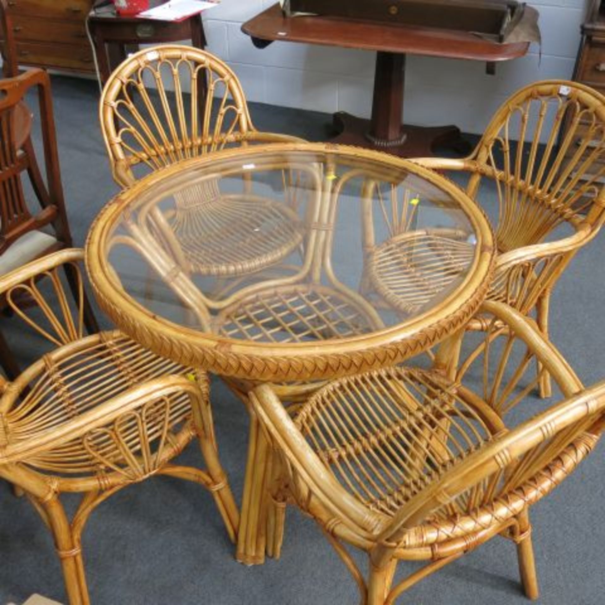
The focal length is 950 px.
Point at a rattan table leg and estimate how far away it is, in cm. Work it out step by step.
Position in the image: (255, 498)
Edge pixels: (250, 564), (255, 414)
Apparent size = sqrt((255 - 250)^2 + (564 - 414)^2) = 150 px
True size ≈ 35.4 cm
Depth = focal length * true size / apparent size = 950 * 35.4 / 150 = 224.2 cm
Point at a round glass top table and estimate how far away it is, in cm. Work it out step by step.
Position in the image: (288, 273)
Edge pixels: (98, 301), (491, 246)
Apparent size = sqrt((491 - 98)^2 + (301 - 246)^2) = 397 px
True size ≈ 95.5 cm
Depth = focal length * true size / apparent size = 950 * 95.5 / 397 = 228.5 cm
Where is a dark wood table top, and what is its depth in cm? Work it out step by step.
Position in the image: (379, 36)
Edge pixels: (244, 23), (527, 50)
Apparent size = sqrt((527 - 244)^2 + (50 - 23)^2) = 284 px
True size ≈ 102.4 cm
Depth = focal length * true size / apparent size = 950 * 102.4 / 284 = 342.5 cm
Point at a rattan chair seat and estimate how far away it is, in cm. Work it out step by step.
Position in the image: (394, 433)
Edge pixels: (305, 437), (503, 428)
Apparent size = sqrt((503 - 305)^2 + (437 - 428)^2) = 198 px
True size ≈ 44.3 cm
Depth = focal length * true size / apparent size = 950 * 44.3 / 198 = 212.6 cm
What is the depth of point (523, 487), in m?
1.82
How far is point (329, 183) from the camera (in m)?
2.48
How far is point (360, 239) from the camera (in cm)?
238.4
